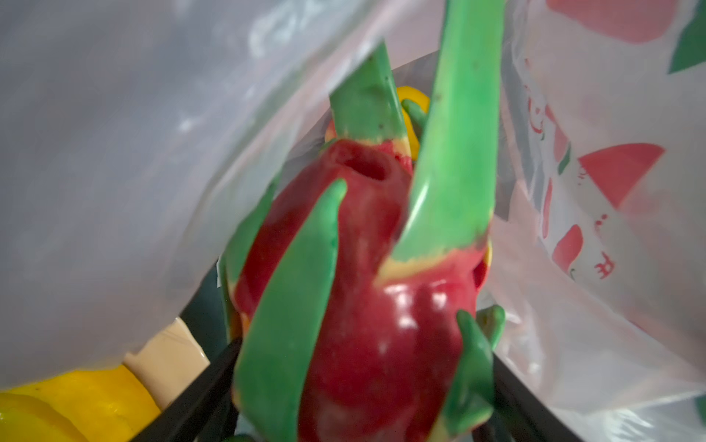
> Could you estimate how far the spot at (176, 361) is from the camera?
20.2 cm
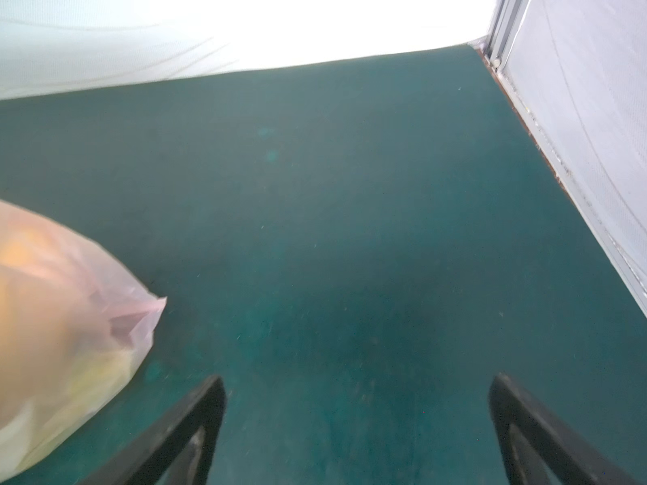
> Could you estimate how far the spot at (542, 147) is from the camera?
29.4 cm
